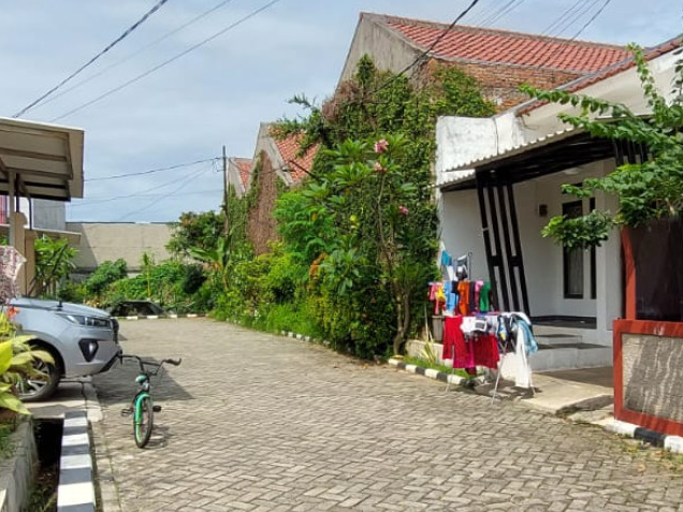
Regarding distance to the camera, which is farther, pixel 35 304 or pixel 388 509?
pixel 35 304

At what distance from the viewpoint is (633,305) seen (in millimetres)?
7148

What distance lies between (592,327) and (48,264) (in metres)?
13.0

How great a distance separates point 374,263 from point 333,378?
2196 millimetres

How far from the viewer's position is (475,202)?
1259 centimetres

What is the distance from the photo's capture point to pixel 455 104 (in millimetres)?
13434

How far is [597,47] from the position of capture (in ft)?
60.0

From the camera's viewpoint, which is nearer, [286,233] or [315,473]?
[315,473]

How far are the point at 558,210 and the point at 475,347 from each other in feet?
14.5

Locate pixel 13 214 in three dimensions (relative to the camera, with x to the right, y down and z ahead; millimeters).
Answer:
(-5052, -626, 12857)

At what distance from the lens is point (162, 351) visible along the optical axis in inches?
625

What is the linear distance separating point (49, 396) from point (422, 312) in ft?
18.5

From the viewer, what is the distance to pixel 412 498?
17.1 ft

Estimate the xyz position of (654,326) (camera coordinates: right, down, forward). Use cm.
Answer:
(276, 63, 687)

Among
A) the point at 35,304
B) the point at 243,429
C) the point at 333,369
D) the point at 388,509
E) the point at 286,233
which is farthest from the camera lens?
the point at 286,233

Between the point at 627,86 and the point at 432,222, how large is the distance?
11.6 ft

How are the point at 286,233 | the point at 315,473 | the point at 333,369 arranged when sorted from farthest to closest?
the point at 286,233 → the point at 333,369 → the point at 315,473

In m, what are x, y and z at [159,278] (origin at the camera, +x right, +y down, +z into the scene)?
(-7.02, 0.94, 31.91)

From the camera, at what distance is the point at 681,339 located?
658 cm

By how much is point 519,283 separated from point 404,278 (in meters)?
1.89

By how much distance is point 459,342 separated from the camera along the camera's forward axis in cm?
978

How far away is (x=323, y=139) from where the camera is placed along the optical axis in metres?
15.5

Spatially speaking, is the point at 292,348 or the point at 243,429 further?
the point at 292,348
